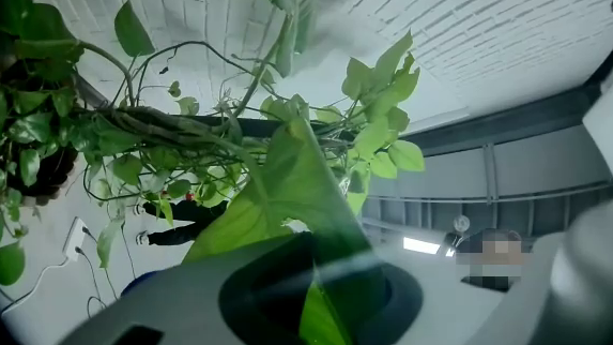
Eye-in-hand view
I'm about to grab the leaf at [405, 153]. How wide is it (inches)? 5.1 inches
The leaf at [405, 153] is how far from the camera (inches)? 23.4 inches
